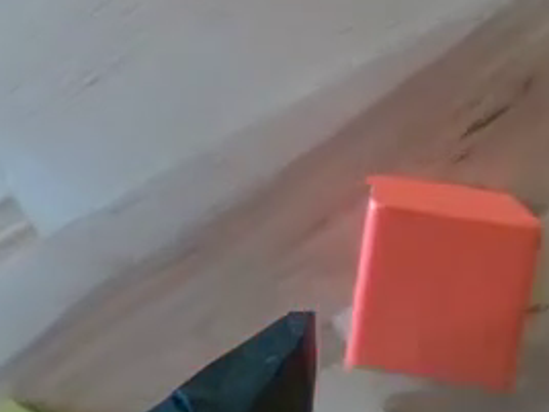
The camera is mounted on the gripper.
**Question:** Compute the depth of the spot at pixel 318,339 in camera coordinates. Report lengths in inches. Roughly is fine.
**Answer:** 6 in.

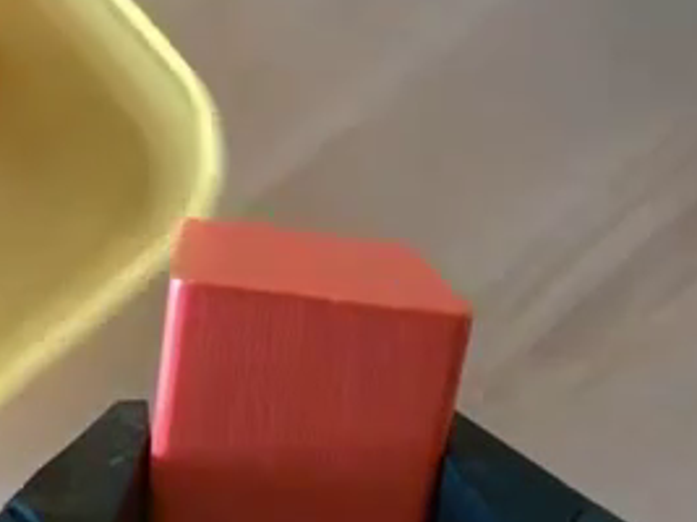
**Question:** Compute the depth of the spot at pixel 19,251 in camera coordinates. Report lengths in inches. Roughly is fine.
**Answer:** 7 in.

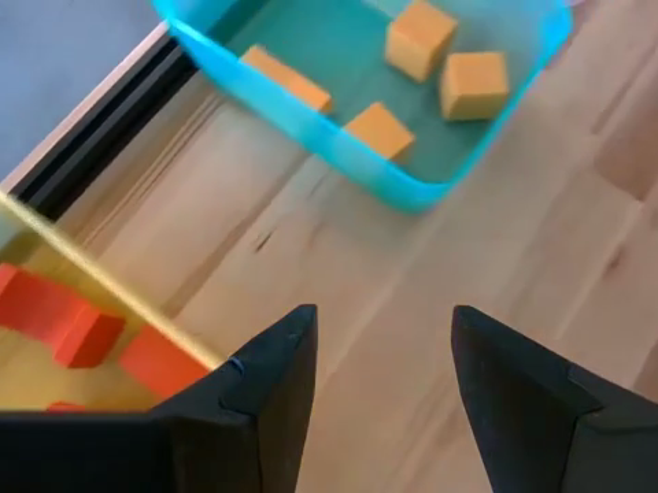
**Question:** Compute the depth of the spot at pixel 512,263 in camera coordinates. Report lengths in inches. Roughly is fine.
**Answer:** 10 in.

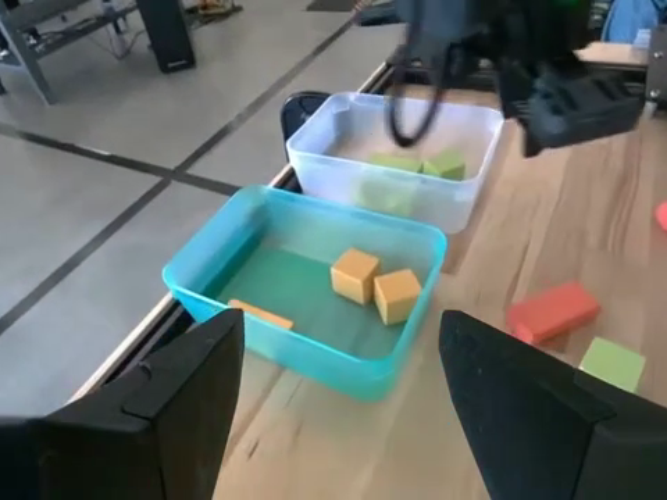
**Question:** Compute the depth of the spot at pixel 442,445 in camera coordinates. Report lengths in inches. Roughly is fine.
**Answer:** 11 in.

